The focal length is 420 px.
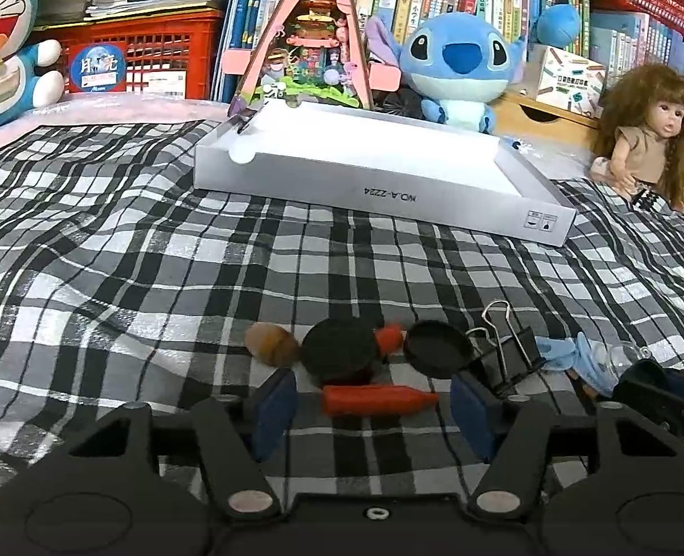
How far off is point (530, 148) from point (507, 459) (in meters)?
0.609

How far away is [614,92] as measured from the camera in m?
0.501

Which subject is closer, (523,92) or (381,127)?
(381,127)

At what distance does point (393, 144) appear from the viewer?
456 mm

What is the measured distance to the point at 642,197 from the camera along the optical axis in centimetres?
48.2

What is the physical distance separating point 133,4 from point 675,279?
729mm

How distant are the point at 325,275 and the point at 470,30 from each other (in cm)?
38.6

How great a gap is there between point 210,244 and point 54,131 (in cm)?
35.5

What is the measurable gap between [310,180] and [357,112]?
224 mm

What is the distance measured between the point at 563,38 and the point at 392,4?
0.892 feet

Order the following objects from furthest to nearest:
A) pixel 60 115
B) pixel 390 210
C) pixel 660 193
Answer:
1. pixel 660 193
2. pixel 60 115
3. pixel 390 210

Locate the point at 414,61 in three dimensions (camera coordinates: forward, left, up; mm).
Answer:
(466, -86, 267)

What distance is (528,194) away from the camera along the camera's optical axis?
38.3 centimetres

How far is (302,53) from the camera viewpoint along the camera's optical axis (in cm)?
46.1

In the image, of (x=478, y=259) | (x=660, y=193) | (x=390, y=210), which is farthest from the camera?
(x=660, y=193)

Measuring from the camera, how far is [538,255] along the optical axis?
0.965 ft

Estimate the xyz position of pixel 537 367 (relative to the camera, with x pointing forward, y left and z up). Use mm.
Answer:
(183, -92, -43)

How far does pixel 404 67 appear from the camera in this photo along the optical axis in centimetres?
48.4

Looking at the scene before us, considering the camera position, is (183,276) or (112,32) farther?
(112,32)

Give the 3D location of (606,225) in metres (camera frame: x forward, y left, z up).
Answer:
(0.344, -0.250, 0.050)

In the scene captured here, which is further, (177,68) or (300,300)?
(177,68)

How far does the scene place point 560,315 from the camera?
0.230m

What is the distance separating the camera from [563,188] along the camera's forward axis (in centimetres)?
42.4
